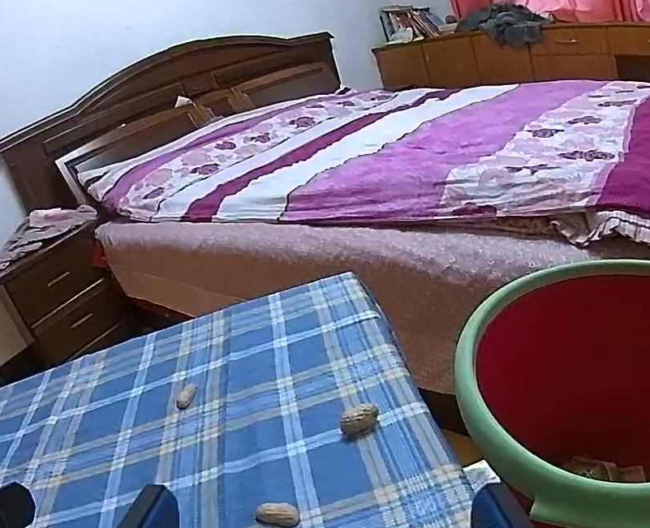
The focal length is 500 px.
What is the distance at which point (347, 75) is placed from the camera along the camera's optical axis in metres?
3.291

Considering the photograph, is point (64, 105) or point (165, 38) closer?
point (64, 105)

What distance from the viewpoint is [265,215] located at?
1.212 meters

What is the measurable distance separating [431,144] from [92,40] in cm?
171.5

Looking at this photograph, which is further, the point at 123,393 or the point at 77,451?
the point at 123,393

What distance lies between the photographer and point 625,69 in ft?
7.780

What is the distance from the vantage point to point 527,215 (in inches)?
29.17

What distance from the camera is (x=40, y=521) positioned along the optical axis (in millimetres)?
314

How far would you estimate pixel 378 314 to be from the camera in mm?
481

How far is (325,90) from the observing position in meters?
2.985

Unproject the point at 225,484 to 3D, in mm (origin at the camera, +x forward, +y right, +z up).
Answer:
(314, -69, -150)

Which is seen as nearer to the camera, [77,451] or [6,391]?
[77,451]

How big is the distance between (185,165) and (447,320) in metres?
1.433

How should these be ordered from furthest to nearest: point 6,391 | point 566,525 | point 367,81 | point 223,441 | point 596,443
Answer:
point 367,81, point 6,391, point 596,443, point 223,441, point 566,525

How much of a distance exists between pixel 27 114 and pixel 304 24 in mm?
1818

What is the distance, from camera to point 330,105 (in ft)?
8.135

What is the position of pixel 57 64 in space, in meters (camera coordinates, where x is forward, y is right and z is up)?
(1.921, -1.193, 0.972)

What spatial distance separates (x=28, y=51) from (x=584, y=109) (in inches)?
85.88

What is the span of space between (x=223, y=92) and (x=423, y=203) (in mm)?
1907

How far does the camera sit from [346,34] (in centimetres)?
324.7

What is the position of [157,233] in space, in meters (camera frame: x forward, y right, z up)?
(1.522, -0.528, 0.111)

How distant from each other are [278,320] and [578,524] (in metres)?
0.360

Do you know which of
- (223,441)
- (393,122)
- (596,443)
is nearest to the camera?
(223,441)
